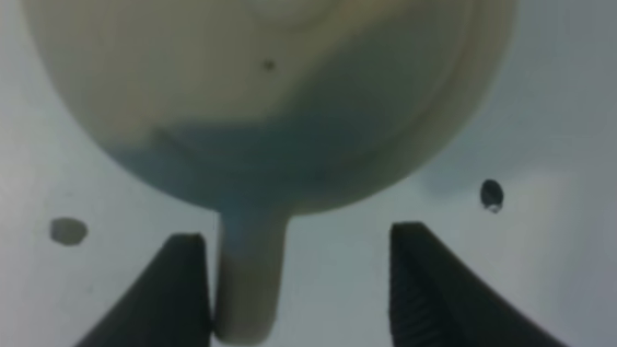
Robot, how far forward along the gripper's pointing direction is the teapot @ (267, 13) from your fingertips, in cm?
Something like 5.4 centimeters.

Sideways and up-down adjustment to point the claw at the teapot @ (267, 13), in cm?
The move is 0.1 centimeters to the left and 3.0 centimeters up.

